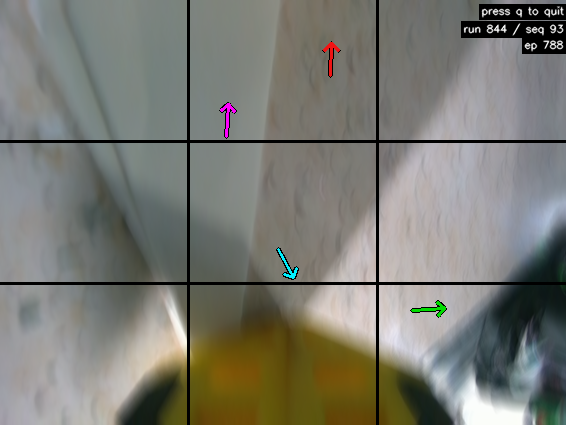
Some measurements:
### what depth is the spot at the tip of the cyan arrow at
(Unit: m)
0.091

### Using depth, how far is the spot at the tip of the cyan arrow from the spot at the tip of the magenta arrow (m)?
0.048

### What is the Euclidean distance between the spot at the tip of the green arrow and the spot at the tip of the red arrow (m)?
0.147

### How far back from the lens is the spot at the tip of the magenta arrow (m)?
0.064

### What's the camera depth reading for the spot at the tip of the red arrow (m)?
0.077

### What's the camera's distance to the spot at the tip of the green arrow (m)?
0.173

